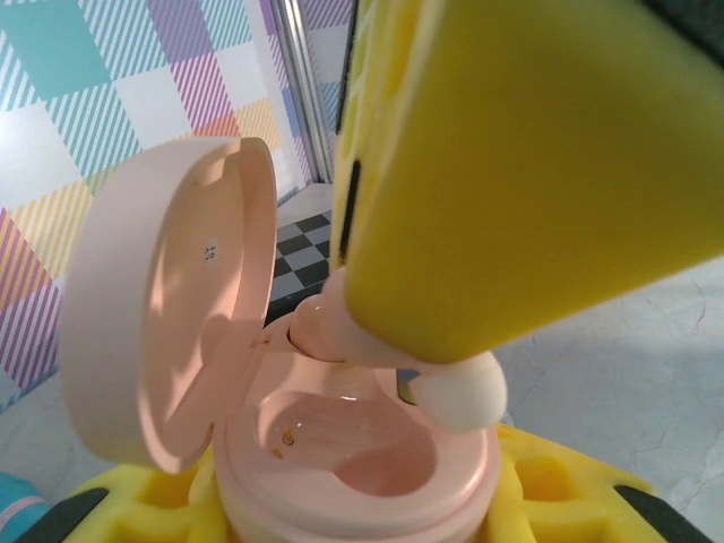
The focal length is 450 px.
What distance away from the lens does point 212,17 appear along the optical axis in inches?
25.43

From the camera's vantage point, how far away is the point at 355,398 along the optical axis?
65 mm

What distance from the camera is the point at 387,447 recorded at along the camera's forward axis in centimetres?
6.0

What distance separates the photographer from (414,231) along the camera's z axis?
0.039m

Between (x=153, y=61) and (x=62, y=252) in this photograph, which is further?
(x=153, y=61)

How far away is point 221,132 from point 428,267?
715mm

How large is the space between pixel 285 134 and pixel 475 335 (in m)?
0.827

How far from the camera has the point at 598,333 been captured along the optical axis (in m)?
0.399

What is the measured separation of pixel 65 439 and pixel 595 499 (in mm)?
471

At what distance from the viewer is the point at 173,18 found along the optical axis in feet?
1.944

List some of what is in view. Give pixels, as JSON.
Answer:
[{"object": "lid", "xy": [170, 328]}, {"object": "pink charging case", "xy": [351, 475]}]

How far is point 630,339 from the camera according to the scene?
1.266 ft

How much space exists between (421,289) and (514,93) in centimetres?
2.1

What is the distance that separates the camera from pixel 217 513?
52 millimetres

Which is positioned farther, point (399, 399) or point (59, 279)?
point (59, 279)

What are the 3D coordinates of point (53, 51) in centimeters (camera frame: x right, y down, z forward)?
(-32.8, -24.1, 47.8)

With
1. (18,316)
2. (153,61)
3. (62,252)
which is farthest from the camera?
(153,61)

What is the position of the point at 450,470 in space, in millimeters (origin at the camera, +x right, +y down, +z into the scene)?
(11, 23, 52)
